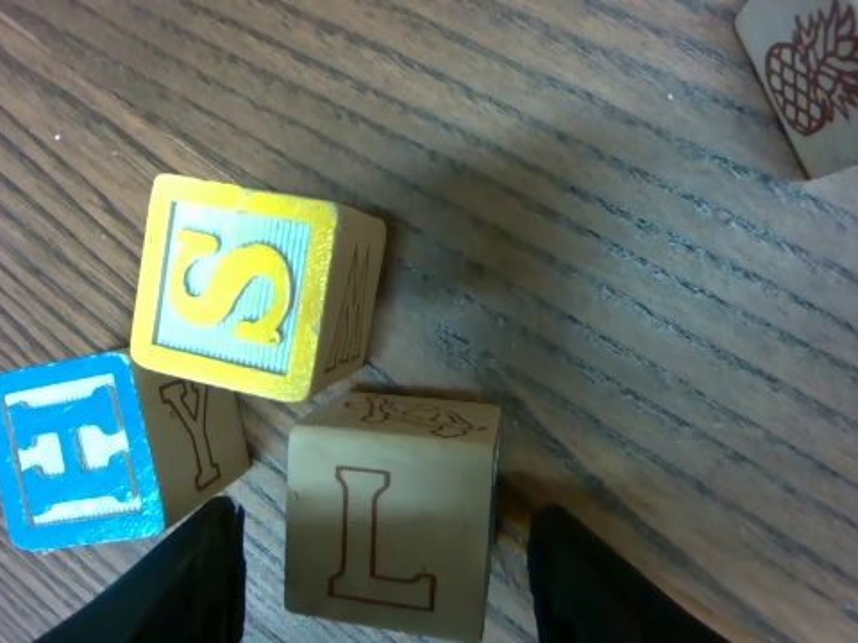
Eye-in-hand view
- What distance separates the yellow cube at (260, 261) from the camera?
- 8.5 cm
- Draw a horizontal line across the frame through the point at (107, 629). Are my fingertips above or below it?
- above
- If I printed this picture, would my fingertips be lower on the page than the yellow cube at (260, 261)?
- yes
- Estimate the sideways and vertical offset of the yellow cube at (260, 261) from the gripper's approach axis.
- 2.1 cm left; 4.3 cm up
